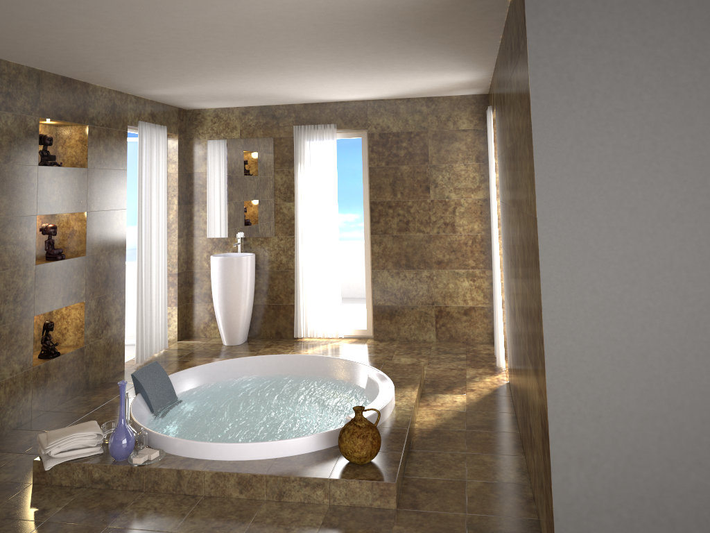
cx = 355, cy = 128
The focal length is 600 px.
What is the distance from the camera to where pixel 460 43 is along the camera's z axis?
3977mm

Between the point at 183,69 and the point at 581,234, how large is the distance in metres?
3.28

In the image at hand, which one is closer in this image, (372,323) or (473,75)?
(473,75)

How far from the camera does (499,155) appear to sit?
4685 millimetres

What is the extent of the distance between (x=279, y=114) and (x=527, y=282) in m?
4.19

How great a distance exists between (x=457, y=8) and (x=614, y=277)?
62.2 inches

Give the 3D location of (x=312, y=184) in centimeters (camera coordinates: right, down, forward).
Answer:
(-46, 60, 640)

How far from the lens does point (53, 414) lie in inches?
170

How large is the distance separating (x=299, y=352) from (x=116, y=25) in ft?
12.3

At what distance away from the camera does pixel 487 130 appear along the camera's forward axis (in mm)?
6157

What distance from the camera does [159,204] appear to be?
236 inches

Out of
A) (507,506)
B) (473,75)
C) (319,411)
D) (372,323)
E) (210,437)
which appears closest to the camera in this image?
(507,506)

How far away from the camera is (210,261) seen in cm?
656

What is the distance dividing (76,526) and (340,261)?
6.15 metres

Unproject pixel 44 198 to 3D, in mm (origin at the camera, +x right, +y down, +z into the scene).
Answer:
(-2300, 514, 4432)

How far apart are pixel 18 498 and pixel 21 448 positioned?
707 mm

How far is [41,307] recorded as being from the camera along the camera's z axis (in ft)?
14.3

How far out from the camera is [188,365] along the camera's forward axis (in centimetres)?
502

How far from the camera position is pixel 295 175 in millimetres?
6440

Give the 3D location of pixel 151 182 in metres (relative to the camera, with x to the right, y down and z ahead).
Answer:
(-1.99, 0.52, 5.86)

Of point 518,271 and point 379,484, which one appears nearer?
point 379,484

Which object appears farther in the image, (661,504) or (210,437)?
(210,437)

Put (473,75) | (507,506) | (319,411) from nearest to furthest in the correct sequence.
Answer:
(507,506) < (319,411) < (473,75)
